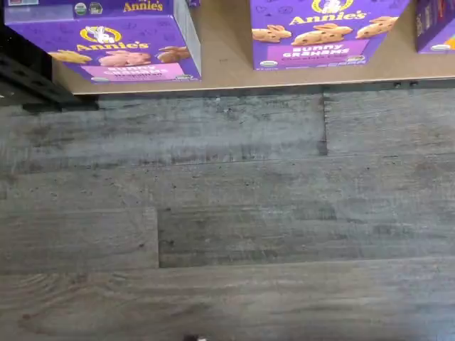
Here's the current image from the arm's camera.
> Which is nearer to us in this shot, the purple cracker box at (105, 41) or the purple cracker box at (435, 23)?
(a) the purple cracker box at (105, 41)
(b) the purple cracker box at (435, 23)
a
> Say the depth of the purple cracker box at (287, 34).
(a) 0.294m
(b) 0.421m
b
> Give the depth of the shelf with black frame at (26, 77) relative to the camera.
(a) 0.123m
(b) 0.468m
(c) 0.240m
b
